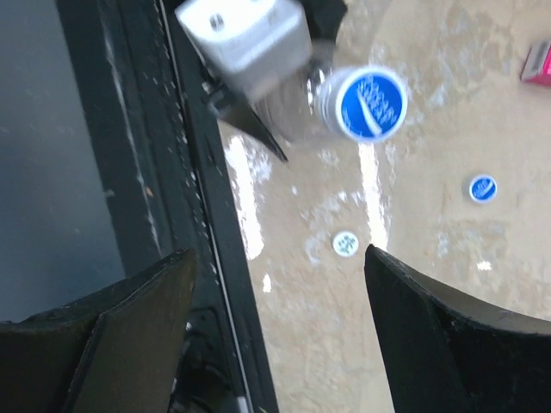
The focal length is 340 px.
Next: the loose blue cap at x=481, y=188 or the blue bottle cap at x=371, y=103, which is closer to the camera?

The blue bottle cap is in front.

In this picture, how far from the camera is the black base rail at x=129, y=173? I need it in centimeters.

The black base rail at x=129, y=173 sits about 38.9 cm away.

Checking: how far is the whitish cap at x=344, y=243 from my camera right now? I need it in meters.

The camera is 0.383 m from the whitish cap at x=344, y=243.

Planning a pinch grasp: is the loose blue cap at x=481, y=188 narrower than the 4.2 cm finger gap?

Yes

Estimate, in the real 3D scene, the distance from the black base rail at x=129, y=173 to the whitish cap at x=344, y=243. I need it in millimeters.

~259 mm

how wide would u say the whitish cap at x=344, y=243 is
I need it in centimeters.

Something like 3.0 cm.

